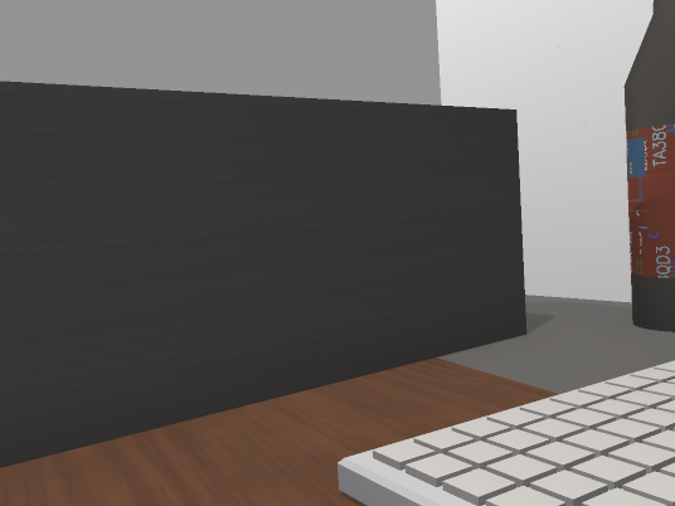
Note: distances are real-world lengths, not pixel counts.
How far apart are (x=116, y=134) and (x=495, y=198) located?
28.0cm

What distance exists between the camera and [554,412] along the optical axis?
0.929 feet

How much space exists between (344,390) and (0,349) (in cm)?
18.3

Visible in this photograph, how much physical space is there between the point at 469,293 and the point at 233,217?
194mm

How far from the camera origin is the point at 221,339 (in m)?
0.374

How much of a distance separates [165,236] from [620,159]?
554 mm

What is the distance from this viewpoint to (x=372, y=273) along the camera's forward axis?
0.438 meters

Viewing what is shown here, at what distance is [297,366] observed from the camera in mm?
404

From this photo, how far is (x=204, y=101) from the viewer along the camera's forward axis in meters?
0.366

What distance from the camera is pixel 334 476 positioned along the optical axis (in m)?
0.275

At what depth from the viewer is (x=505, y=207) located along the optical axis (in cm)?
51.5

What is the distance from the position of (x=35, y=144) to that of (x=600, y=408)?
270mm

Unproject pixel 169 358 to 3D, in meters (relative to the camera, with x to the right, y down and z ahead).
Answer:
(-0.086, 0.054, 0.356)

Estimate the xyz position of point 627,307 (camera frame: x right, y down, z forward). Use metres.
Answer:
(0.260, 0.049, 0.626)

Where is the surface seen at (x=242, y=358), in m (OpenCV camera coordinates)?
(-0.052, 0.058, 0.382)

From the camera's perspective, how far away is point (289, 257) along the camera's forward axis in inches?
15.74

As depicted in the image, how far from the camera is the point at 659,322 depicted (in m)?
0.515
